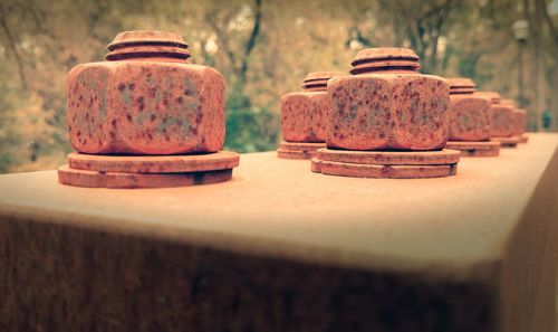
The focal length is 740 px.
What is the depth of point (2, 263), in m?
0.192
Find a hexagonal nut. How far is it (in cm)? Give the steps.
Location: (145, 107)
Edge pixels: (68, 106), (223, 110)
Apparent size = √((223 − 68)² + (110 − 106)²) = 155 px
Real size ≈ 4.3 cm
Distance from the camera = focal length × real size / apparent size = 740 × 4.3 / 155 = 20.5 cm
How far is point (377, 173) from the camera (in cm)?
21.6
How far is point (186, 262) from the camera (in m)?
0.181
